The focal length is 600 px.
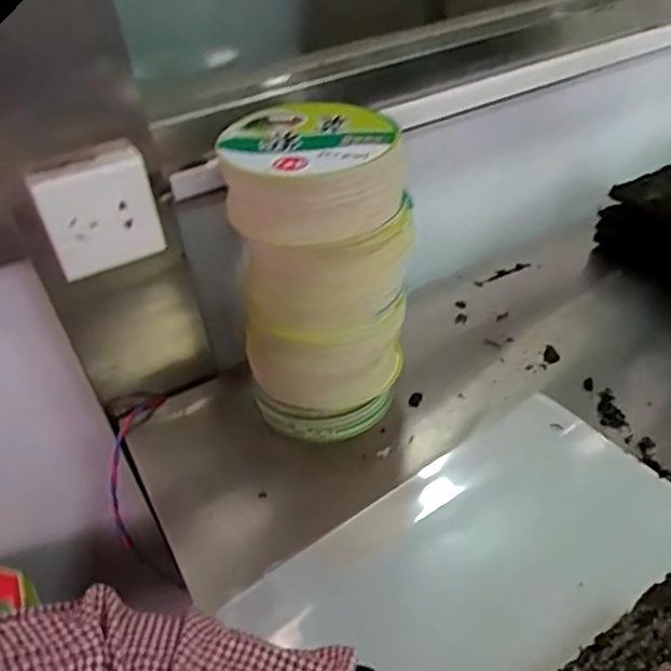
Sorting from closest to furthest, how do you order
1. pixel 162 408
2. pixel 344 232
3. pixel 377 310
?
pixel 344 232, pixel 377 310, pixel 162 408

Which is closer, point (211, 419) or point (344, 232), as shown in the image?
point (344, 232)

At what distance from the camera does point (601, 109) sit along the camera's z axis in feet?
2.67

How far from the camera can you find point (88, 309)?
28.34 inches

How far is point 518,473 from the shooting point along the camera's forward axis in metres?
0.53

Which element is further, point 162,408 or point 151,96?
point 162,408

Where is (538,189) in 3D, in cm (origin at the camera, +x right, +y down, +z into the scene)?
(28.5, -20.5, 84.5)

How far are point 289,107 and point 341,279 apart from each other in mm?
166

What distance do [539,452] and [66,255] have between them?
1.446ft

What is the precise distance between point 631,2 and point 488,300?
1.364 ft

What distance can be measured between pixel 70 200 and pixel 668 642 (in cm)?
51.0

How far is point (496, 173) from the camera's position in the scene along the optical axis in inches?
29.86

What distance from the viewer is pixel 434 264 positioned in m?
0.82

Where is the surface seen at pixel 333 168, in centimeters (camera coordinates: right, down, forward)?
(-0.1, -11.9, 43.1)

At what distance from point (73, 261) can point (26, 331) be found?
0.09 metres

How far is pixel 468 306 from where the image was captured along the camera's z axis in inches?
30.29

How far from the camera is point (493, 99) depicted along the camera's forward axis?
26.80 inches

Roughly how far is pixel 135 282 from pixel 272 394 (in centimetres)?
25.6

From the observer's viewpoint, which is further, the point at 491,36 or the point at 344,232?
the point at 491,36

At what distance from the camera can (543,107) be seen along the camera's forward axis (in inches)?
28.81

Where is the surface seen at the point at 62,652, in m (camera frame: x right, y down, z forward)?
(-0.142, 0.164, 0.313)

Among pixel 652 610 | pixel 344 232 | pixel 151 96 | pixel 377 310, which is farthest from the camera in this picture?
pixel 151 96

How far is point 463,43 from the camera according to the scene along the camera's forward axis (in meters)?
0.67
